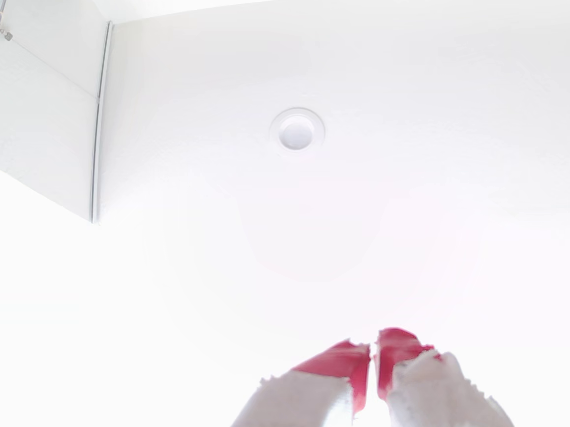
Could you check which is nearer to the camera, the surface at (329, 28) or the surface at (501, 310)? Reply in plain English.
The surface at (501, 310) is in front.
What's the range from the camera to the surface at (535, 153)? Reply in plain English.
64.7 centimeters.
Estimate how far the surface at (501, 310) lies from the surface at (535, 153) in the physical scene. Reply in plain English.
I'd say 18.6 centimeters.
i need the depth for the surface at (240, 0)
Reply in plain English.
Looks like 74.0 centimeters.
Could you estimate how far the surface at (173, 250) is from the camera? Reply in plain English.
Roughly 69.1 centimeters.
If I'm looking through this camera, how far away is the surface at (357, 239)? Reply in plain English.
Roughly 66.1 centimeters from the viewpoint.
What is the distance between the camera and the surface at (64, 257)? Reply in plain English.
It's 71.0 centimeters away.
